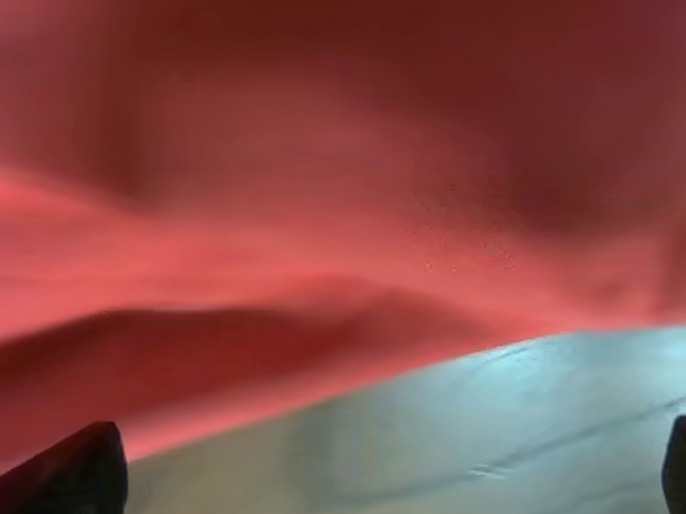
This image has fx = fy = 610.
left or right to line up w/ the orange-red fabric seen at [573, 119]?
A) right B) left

A

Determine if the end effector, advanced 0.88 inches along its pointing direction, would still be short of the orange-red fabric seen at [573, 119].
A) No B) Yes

B

